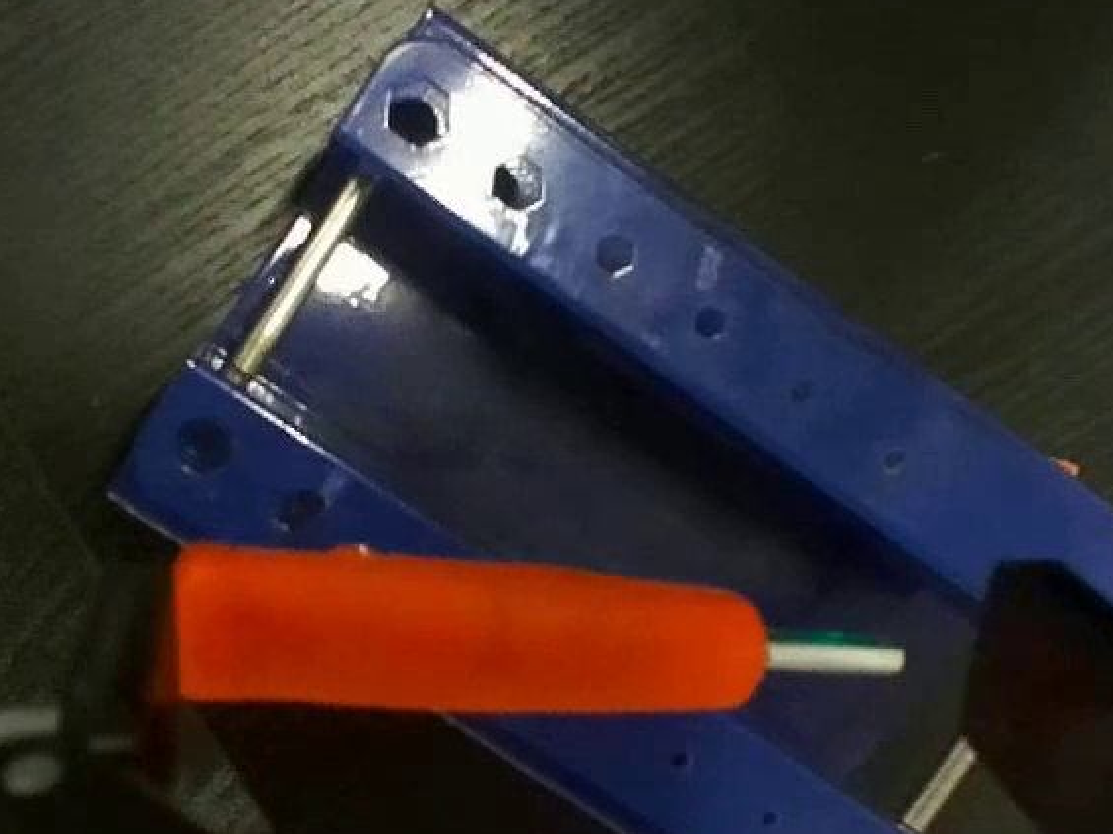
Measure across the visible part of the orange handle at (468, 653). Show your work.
Real span ≈ 1.9 cm
Edges: (466, 712), (473, 563)
Apparent span = sqrt((473 - 466)^2 + (712 - 563)^2) = 149 px
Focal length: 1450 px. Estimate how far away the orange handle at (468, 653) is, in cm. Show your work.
Distance = focal length * real span / apparent span = 1450 * 1.9 / 149 = 18.5 cm
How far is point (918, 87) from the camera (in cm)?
34.2
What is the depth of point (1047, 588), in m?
0.149
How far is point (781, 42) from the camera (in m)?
0.340
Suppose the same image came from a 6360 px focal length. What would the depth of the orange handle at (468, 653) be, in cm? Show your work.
Distance = focal length * real span / apparent span = 6360 * 1.9 / 149 = 81.1 cm
